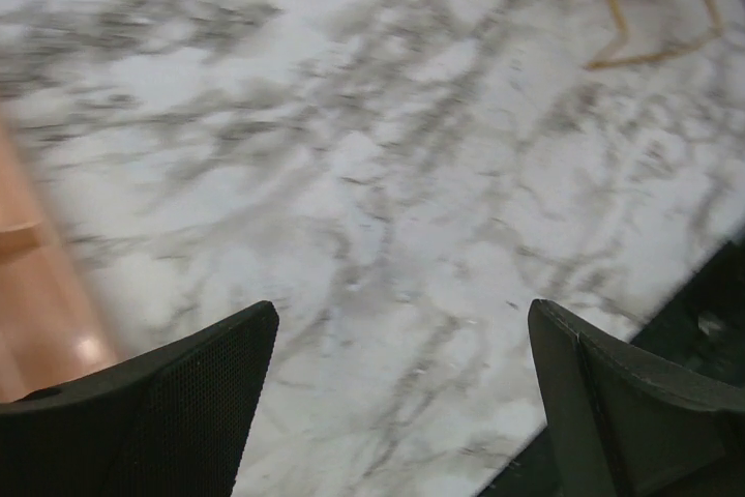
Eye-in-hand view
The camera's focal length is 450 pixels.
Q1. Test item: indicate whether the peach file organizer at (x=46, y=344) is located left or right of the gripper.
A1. Left

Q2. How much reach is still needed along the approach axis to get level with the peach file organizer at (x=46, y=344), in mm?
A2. 34 millimetres

